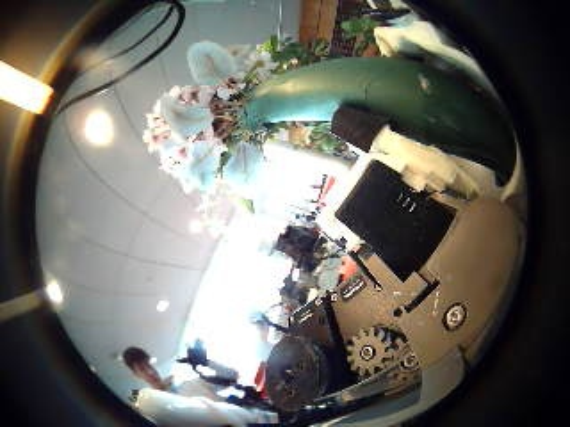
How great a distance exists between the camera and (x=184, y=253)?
1.96 metres

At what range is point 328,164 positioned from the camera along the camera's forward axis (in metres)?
2.75

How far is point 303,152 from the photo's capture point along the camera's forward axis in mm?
2828

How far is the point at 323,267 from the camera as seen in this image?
272mm
